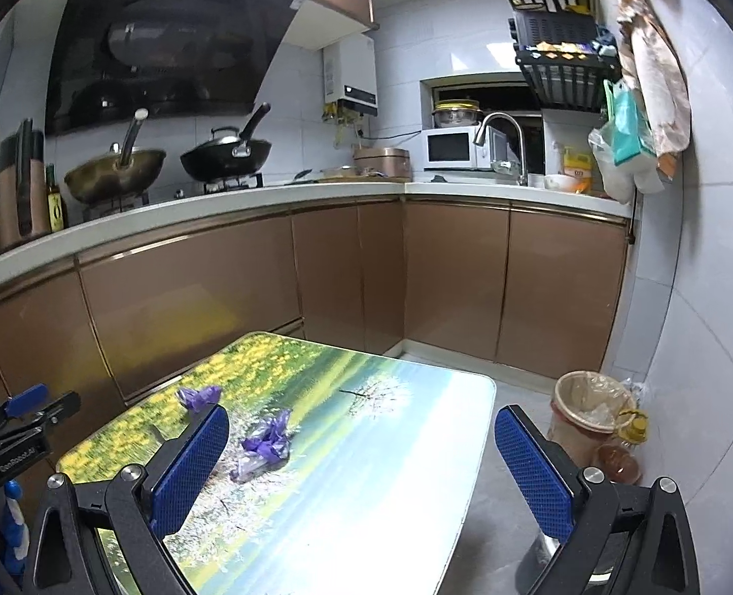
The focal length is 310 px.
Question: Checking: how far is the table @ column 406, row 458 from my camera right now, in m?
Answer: around 0.370 m

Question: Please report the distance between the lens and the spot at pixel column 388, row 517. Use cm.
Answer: around 28.5 cm

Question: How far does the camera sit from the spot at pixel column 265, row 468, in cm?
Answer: around 35.5 cm

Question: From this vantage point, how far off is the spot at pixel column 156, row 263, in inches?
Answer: around 21.5 in

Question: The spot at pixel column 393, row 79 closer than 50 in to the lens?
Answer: no

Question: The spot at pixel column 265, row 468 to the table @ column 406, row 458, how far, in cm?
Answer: around 18.9 cm

